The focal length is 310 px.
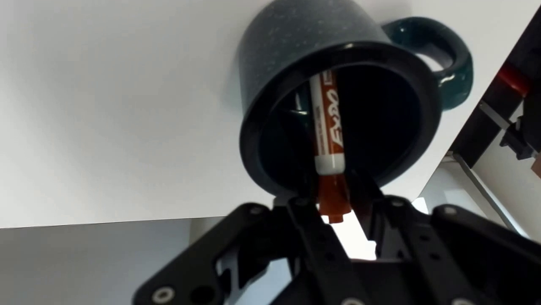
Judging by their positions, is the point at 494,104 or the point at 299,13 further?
the point at 494,104

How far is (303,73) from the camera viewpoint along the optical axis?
11.8 cm

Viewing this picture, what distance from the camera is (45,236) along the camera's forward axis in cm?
97.0

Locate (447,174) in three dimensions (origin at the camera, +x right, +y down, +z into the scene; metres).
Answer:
(0.683, 0.080, 1.217)

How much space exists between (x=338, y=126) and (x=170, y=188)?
184 mm

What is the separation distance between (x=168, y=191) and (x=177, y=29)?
15.4 cm

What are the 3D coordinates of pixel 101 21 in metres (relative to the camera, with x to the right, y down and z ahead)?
(-0.099, -0.077, 0.180)

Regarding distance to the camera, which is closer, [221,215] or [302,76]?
[302,76]

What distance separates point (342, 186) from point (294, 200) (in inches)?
2.02

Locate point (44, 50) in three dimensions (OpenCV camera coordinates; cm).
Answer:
(-13.8, -6.2, 18.7)

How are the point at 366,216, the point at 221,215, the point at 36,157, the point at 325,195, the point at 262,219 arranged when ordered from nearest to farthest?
1. the point at 262,219
2. the point at 366,216
3. the point at 325,195
4. the point at 36,157
5. the point at 221,215

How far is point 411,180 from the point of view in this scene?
320mm

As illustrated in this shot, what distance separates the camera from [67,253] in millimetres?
941

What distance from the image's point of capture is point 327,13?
5.55 inches

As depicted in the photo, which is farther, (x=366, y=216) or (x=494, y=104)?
(x=494, y=104)

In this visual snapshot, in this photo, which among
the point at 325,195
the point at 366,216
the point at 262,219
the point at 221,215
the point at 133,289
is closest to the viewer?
the point at 262,219

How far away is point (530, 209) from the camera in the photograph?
104.2cm

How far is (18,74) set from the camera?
196 mm

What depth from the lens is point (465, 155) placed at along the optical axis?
1.255 m

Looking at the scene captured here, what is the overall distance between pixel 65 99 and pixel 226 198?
0.157 metres

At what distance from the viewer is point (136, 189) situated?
283 mm

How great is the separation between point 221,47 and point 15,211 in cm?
25.0

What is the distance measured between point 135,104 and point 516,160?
1.256 metres
